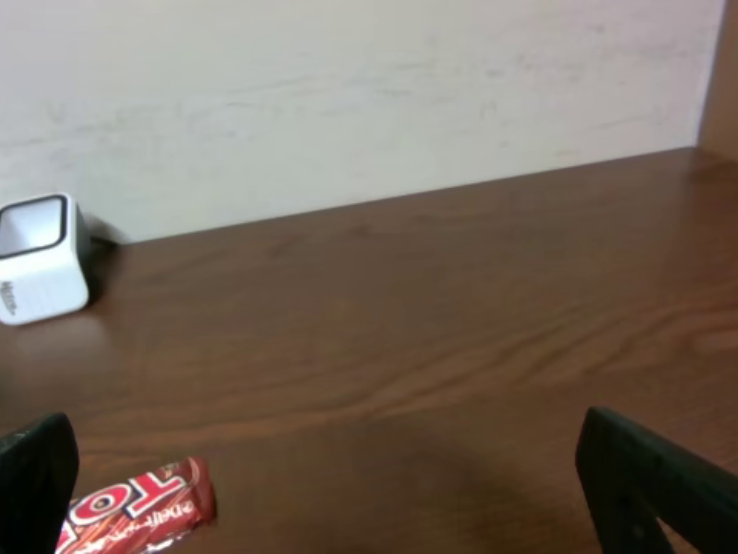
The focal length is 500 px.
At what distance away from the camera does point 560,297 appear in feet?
1.367

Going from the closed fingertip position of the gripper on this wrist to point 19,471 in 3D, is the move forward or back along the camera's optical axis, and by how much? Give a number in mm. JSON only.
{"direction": "back", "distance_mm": 23}

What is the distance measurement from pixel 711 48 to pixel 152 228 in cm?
68.1

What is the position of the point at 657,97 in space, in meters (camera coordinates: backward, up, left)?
(-0.625, 0.214, -0.341)

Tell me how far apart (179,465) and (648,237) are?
44.7cm

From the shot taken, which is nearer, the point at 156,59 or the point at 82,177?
the point at 156,59

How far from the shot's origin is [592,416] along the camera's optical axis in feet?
0.315

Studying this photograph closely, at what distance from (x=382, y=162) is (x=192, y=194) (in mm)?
224

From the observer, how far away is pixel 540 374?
0.343 meters

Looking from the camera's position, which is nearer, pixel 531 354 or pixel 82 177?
pixel 531 354

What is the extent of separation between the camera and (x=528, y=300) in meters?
0.416

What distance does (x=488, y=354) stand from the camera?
364 mm

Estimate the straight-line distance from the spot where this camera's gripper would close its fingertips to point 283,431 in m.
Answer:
0.233

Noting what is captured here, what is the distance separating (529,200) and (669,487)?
53.2 centimetres

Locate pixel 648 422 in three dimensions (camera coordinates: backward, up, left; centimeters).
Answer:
(-30.4, -8.4, -16.0)

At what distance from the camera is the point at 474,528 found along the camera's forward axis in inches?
9.96

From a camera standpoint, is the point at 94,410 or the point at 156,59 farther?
the point at 156,59

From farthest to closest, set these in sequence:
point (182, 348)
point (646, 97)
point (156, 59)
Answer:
1. point (646, 97)
2. point (156, 59)
3. point (182, 348)

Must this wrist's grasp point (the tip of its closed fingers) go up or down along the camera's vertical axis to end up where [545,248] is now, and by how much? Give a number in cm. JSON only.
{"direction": "up", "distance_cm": 6.1}

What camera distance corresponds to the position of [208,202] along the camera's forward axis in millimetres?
570

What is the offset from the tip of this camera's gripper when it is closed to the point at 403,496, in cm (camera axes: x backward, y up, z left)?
(-17.6, -8.3, -2.8)

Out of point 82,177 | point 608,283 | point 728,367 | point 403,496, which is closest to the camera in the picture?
point 403,496

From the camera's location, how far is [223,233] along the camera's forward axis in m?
0.579

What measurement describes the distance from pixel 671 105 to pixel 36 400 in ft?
2.425

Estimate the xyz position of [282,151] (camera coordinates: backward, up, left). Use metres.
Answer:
(-0.559, 0.142, 0.099)

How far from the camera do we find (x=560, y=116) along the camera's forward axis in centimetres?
61.0

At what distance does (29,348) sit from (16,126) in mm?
245
